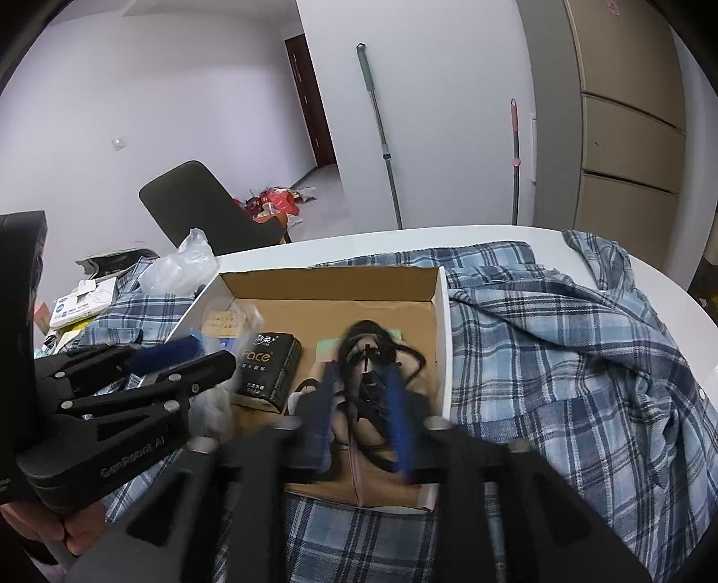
depth excess of the black chair at pixel x=201, y=206 over the spot at x=350, y=267: 56.3 centimeters
distance the shallow cardboard box at pixel x=442, y=305 to the blue plaid shirt at pixel x=561, y=359: 10.5 centimeters
deeper of the blue plaid shirt at pixel x=561, y=359 and the spot at x=256, y=184: The spot at x=256, y=184
